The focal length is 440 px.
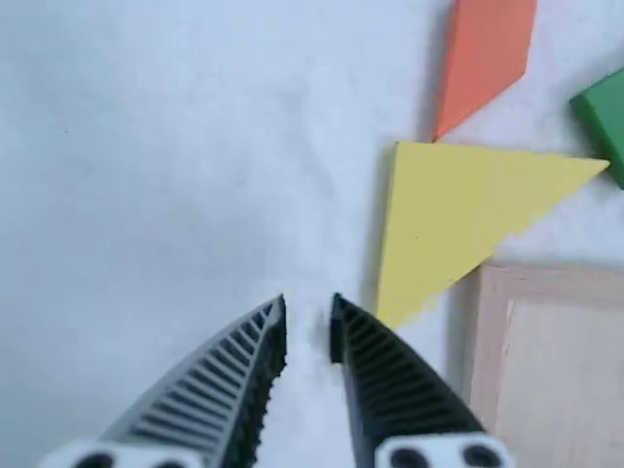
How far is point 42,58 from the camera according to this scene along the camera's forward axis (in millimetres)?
163

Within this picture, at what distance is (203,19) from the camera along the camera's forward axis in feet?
0.513

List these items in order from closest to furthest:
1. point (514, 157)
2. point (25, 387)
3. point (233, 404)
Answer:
point (233, 404) → point (514, 157) → point (25, 387)

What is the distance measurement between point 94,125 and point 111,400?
10.5 cm

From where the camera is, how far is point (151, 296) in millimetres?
166

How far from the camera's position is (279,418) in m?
0.165

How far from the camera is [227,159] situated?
0.521ft

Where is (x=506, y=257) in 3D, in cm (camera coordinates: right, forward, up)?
(6.7, 15.2, -0.8)

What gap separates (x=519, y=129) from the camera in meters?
0.148

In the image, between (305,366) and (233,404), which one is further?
(305,366)

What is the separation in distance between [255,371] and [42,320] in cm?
11.7

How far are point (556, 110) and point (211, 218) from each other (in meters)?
0.124

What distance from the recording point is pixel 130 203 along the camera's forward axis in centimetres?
16.4

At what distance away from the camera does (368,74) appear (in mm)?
152

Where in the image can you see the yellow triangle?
(458,214)

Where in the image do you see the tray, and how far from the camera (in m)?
[547,361], 0.153 m

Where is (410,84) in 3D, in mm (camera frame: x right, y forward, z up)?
(34, 151, 51)

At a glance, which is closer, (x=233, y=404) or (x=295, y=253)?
(x=233, y=404)

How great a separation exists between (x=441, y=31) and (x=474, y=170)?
1.89 inches
